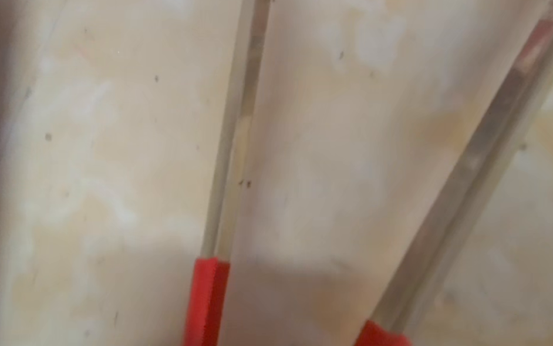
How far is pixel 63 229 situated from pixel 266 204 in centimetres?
5.9

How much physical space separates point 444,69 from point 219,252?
0.080 m

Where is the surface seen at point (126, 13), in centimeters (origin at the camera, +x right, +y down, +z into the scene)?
(-4.8, -4.7, 12.6)

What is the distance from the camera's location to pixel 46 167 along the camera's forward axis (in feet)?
0.362

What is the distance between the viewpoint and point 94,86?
118mm

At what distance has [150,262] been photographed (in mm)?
105

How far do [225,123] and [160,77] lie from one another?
0.024 meters

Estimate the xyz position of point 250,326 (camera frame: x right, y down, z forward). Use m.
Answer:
(-0.007, 0.038, 0.101)

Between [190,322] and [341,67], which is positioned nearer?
[190,322]

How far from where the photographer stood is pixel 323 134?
0.117 meters

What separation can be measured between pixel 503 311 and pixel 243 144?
0.079 m

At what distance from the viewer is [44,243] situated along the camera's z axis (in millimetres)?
104

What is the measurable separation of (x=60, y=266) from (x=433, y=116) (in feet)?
0.368

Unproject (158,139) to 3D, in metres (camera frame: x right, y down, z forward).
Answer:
(-0.035, -0.009, 0.115)

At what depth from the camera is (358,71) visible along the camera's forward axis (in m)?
0.123

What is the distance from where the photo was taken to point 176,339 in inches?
3.92

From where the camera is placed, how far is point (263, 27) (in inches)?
4.95

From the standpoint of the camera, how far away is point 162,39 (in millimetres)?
123

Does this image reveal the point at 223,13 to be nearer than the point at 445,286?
No

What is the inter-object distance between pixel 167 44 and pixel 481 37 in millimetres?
91
